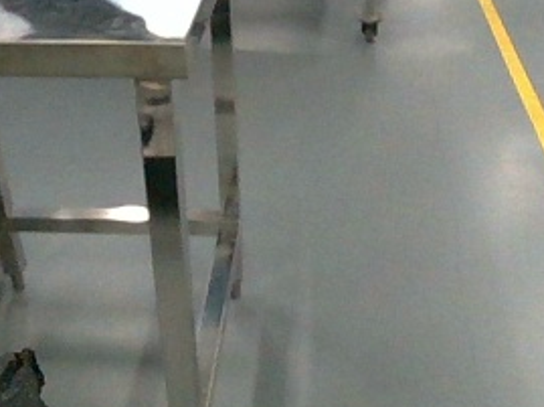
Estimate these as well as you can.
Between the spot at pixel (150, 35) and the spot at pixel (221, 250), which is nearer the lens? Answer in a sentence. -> Of the spot at pixel (221, 250) and the spot at pixel (150, 35), the camera is closer to the spot at pixel (150, 35).
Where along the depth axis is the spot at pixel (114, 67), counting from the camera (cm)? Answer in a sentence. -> From the viewpoint of this photo, the spot at pixel (114, 67) is 80.2 centimetres away.
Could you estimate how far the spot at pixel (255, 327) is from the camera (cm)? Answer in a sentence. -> The photo places the spot at pixel (255, 327) at a depth of 163.9 centimetres.
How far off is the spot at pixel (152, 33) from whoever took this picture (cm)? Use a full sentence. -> The distance from the camera to the spot at pixel (152, 33) comes out to 82.4 centimetres.
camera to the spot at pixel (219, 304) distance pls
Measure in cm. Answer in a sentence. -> From the viewpoint of this photo, the spot at pixel (219, 304) is 139.2 centimetres away.
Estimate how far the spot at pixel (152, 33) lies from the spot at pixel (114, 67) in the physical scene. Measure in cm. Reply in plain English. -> Straight-line distance, the spot at pixel (114, 67) to the spot at pixel (152, 33): 5.6 centimetres.
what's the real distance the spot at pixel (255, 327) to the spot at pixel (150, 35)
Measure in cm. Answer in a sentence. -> From the spot at pixel (255, 327) to the spot at pixel (150, 35) it is 92.6 centimetres.
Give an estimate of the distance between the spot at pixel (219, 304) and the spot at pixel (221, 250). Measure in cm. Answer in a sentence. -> The estimated distance from the spot at pixel (221, 250) to the spot at pixel (219, 304) is 16.0 centimetres.
